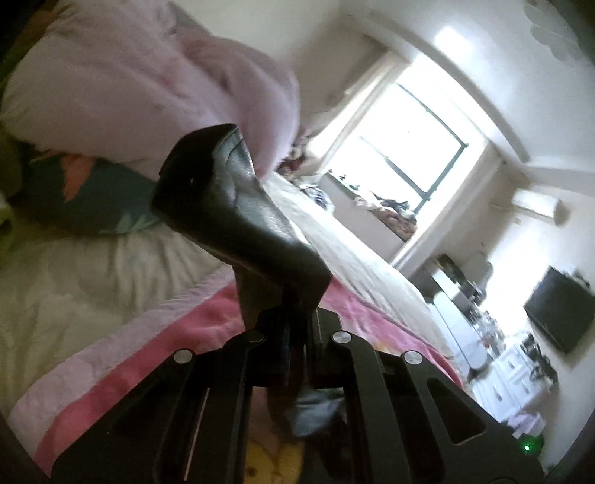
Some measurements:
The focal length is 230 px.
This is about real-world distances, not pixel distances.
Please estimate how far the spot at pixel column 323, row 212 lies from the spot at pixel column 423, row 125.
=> ~2.48 m
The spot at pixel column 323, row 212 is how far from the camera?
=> ~1.72 m
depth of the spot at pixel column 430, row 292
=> ~2.53 m
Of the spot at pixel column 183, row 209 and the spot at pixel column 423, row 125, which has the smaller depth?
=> the spot at pixel column 183, row 209
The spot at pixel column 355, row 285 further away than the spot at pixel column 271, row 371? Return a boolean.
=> true
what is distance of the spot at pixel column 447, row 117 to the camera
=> ~2.51 m
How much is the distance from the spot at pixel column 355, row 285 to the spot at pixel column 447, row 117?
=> ~3.21 m
